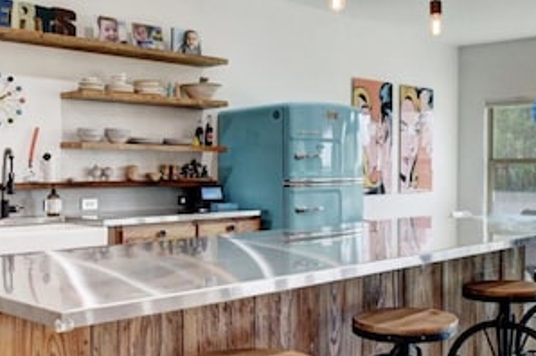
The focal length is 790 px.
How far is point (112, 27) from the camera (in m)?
5.480
